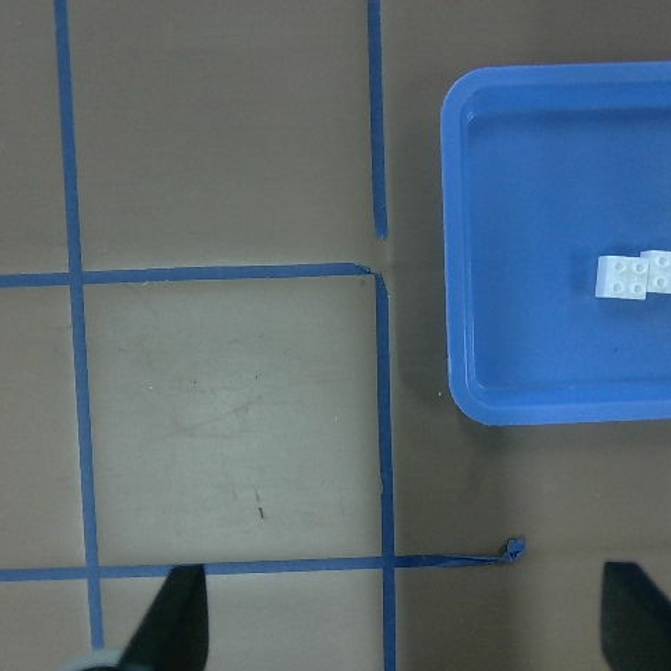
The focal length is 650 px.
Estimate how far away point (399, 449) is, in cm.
52.4
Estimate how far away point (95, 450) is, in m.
0.522
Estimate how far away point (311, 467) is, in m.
0.525
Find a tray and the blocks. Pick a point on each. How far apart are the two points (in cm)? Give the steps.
Tray: pixel (536, 365), depth ≈ 52.1 cm
Blocks: pixel (643, 276), depth ≈ 49.5 cm
Gap in the image plane ≈ 10.3 cm
Depth gap = 52.1 - 49.5 = 2.6 cm
Distance = √(gap in the image plane² + depth gap²) = √(10.3² + 2.6²) = 10.6 cm
